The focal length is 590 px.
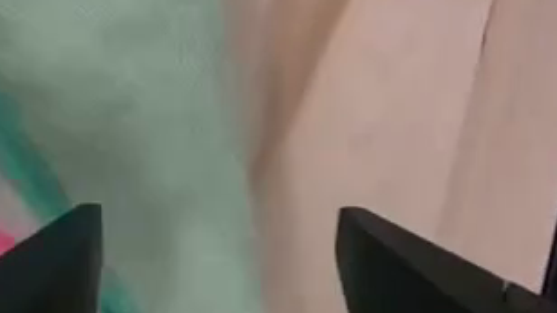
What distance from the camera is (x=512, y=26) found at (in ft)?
0.73

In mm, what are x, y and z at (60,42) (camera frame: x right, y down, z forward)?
(-61, -32, 155)

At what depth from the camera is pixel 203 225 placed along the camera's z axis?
178mm

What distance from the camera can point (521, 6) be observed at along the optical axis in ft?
0.74

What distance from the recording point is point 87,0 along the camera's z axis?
15.9 centimetres

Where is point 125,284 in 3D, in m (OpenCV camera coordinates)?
(-0.045, 0.037, 0.167)

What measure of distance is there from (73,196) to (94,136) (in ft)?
0.06

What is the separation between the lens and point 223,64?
18.0cm

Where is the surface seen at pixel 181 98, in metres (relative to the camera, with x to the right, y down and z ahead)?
(-0.029, -0.017, 0.174)

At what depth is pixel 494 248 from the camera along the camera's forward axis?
0.737 feet

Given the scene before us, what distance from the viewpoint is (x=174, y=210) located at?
0.17 meters

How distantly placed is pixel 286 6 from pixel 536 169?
11.2cm

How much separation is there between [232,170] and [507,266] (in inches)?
4.35

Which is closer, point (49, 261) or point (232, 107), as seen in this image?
point (49, 261)

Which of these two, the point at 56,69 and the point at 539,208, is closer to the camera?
the point at 56,69

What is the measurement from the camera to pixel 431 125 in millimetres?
211

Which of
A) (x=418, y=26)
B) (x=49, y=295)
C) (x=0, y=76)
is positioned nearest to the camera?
(x=49, y=295)

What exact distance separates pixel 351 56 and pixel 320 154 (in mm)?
34

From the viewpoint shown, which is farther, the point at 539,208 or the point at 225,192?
the point at 539,208

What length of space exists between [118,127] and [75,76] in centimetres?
1.9

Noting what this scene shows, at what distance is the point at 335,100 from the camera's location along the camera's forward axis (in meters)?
0.20

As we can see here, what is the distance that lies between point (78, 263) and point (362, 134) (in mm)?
133

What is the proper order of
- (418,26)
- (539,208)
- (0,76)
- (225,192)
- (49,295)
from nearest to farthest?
(49,295) < (0,76) < (225,192) < (418,26) < (539,208)
